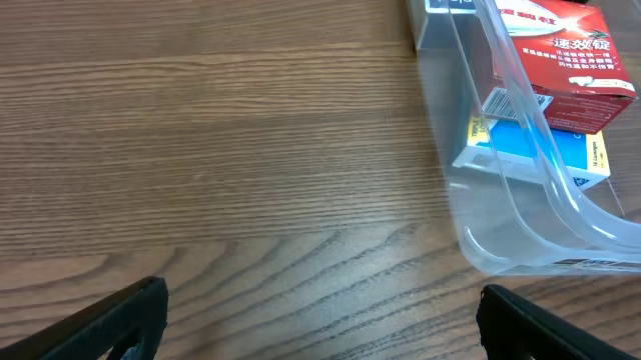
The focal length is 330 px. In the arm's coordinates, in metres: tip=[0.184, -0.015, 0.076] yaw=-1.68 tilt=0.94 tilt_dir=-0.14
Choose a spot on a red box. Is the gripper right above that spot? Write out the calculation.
Red box: pixel (562, 38)
Going straight down, the gripper lands at: (313, 321)
Error right in the picture: about 0.140 m
Error up in the picture: about 0.146 m
Picture right, in the arm's axes = (cos(yaw), sin(yaw)) = (cos(-1.68), sin(-1.68)) = (-0.109, -0.994)
Picture up, in the arm's axes = (-sin(yaw), cos(yaw)) = (0.994, -0.109)
Move = error right * picture right + error up * picture up = 0.140 * (-0.109, -0.994) + 0.146 * (0.994, -0.109) = (0.130, -0.155) m
Goal = tip + move = (0.184, -0.015) + (0.130, -0.155) = (0.314, -0.170) m
Length of the move = sqrt(0.130^2 + (-0.155)^2) = 0.202 m
Lined up (within 0.02 m)? 0.202 >= 0.02, so no
